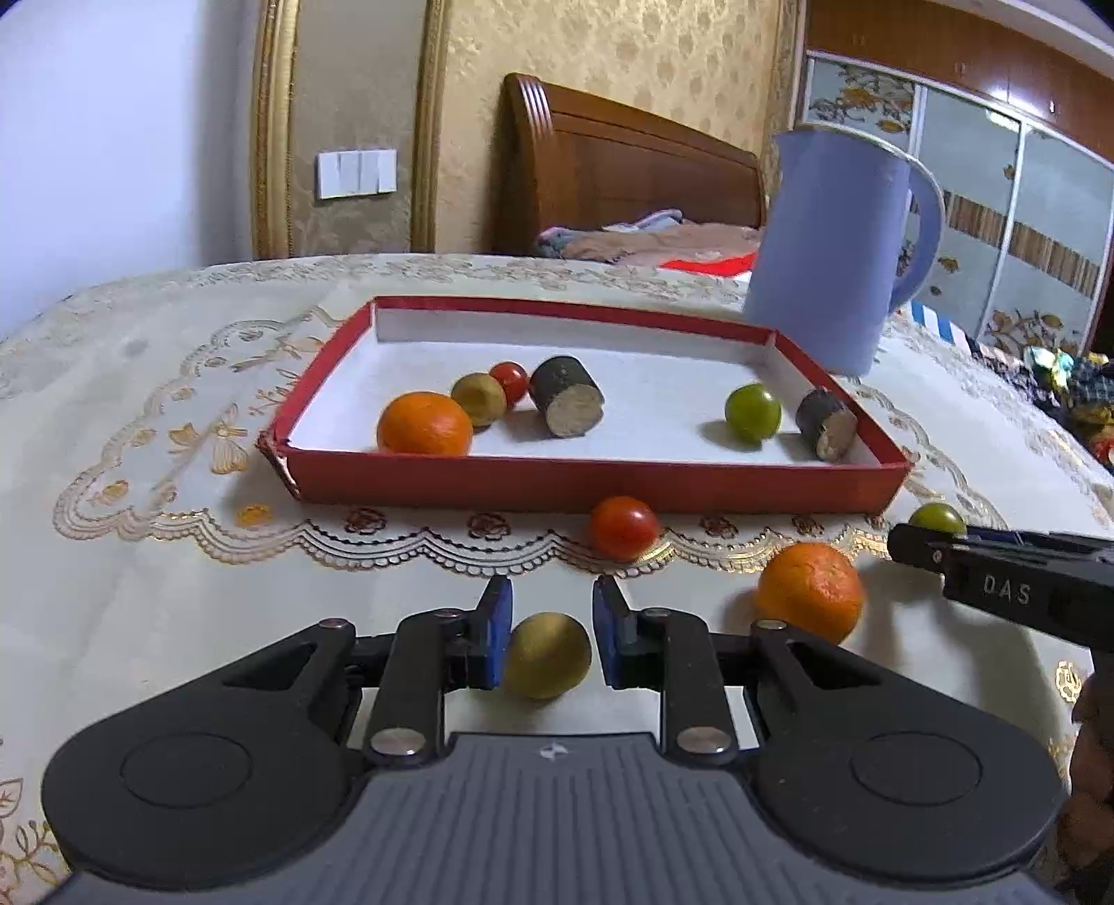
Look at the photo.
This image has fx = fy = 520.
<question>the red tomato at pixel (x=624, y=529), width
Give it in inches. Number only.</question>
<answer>1.1</answer>
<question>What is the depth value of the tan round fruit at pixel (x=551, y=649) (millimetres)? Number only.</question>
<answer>135</answer>
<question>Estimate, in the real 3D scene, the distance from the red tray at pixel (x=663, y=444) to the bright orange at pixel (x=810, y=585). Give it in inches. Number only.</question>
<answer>5.3</answer>
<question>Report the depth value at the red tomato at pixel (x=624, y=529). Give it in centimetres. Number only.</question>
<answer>20.3</answer>
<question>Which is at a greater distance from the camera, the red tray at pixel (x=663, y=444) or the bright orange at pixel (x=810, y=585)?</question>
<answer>red tray</answer>
